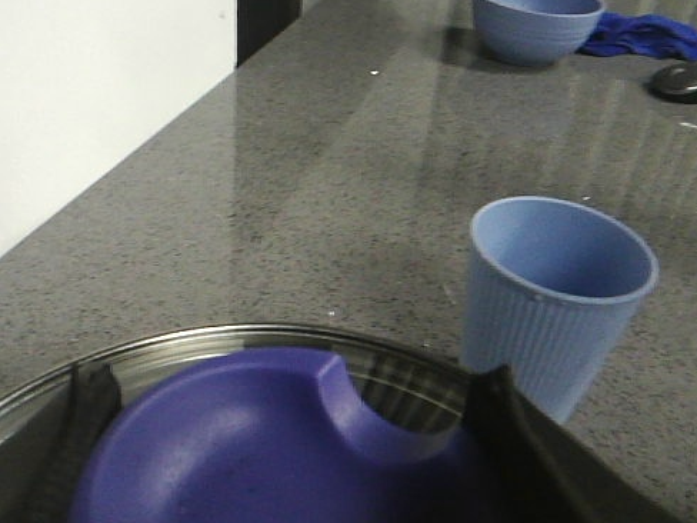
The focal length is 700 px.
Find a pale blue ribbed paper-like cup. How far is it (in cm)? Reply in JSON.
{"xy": [560, 276], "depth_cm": 36.3}
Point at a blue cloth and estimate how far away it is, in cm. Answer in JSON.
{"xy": [646, 35], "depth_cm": 87.3}
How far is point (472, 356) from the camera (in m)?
0.358
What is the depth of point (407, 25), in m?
0.897
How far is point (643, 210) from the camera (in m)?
0.561
